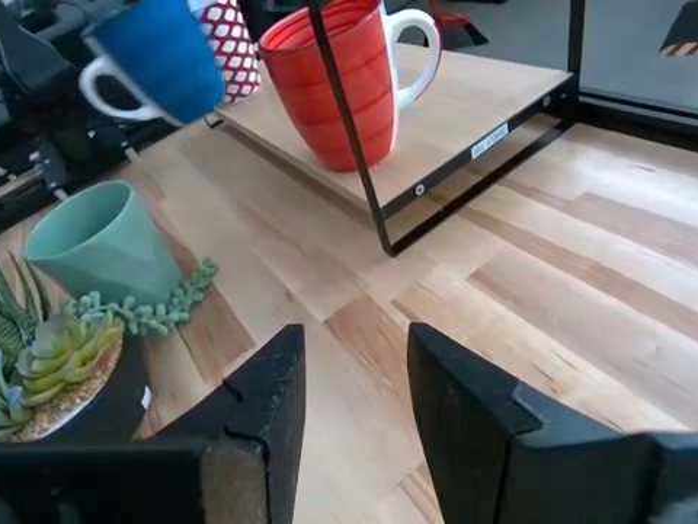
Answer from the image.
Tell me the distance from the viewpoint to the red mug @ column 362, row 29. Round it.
Around 29 centimetres.
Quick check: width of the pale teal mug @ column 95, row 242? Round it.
I'd say 8 centimetres.
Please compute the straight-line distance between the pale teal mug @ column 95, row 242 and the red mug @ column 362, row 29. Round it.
22 centimetres
